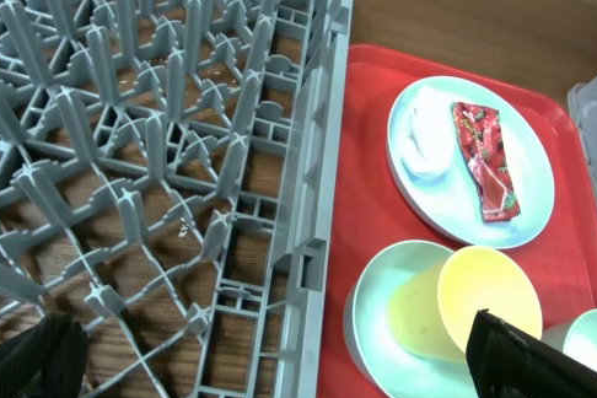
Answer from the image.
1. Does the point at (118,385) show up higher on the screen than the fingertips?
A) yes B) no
B
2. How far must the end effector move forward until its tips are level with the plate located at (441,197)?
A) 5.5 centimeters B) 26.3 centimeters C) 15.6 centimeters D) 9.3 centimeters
B
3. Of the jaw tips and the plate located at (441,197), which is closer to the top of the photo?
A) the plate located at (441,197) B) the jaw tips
A
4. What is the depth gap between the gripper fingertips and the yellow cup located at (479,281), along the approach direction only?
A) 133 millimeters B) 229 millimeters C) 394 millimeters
A
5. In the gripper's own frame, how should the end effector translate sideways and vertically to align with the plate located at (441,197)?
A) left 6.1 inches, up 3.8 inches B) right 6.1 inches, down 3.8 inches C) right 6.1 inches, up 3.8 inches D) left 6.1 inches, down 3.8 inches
B
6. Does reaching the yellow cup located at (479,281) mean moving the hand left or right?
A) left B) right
B
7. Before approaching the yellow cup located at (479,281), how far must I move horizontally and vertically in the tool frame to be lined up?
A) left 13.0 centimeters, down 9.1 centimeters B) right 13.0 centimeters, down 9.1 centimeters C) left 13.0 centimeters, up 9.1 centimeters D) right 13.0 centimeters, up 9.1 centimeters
B
